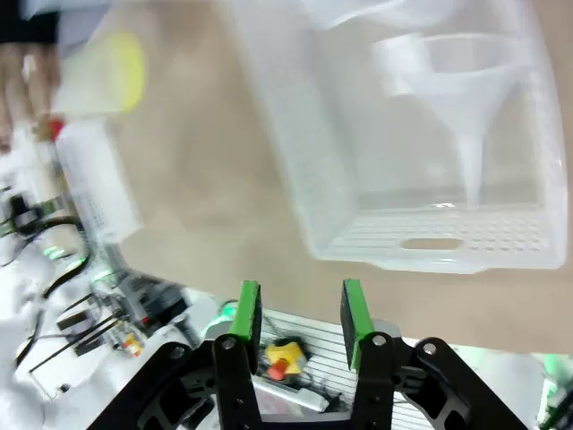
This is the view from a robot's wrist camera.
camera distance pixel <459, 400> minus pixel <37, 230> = -18 inches
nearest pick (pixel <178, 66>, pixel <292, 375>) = Pixel <178, 66>
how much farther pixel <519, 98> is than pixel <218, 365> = 4 inches
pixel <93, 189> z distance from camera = 30 inches
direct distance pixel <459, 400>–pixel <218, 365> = 3 inches
